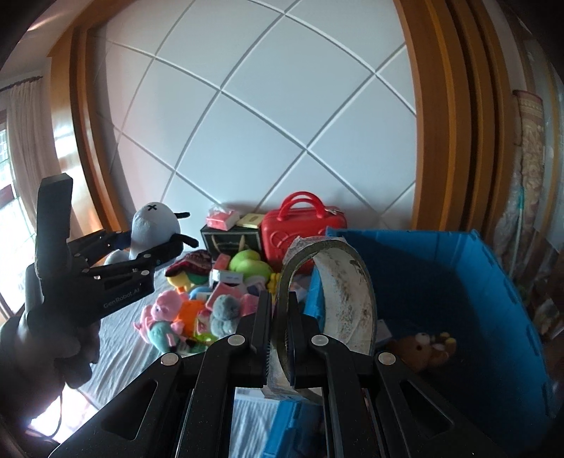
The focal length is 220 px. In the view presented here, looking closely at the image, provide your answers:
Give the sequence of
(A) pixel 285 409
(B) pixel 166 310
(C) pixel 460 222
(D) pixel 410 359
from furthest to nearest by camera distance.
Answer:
(C) pixel 460 222 > (B) pixel 166 310 > (D) pixel 410 359 > (A) pixel 285 409

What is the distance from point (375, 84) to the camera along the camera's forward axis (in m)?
0.595

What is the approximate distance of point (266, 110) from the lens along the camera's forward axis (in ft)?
2.368

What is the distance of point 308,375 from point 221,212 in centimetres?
85.4

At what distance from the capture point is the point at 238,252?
0.878 metres

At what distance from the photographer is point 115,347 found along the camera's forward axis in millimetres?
579

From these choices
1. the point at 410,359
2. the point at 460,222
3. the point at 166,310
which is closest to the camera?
the point at 410,359

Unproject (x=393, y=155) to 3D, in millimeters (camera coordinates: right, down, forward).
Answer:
(458, -341, 727)

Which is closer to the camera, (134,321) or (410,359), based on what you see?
(410,359)

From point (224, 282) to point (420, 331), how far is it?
62.1 cm

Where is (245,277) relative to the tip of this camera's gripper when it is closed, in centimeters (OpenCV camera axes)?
(-10.9, 8.5, 58.8)

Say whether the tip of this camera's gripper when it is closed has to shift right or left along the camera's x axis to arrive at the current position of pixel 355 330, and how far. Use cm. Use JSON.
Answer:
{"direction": "right", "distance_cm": 5.6}

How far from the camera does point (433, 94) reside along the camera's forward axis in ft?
1.550

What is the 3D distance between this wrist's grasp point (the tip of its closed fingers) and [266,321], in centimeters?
3.8

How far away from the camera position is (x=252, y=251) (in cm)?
84.5

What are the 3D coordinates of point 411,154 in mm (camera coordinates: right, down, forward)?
(540, -348, 708)

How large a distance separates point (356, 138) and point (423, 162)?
0.270 meters

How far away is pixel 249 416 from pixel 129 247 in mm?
468

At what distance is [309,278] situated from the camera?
2.637ft

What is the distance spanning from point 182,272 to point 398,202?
93.7 centimetres

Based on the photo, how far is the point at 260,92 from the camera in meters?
0.683

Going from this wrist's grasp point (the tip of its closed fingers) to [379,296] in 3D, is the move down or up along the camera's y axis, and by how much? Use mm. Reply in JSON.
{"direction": "down", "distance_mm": 120}

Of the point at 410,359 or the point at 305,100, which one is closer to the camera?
the point at 410,359

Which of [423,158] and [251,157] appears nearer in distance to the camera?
[423,158]

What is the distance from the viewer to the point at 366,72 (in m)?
0.576

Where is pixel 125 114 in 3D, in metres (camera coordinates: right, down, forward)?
(-0.774, -0.645, 0.760)

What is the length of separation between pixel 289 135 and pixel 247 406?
2.925 ft
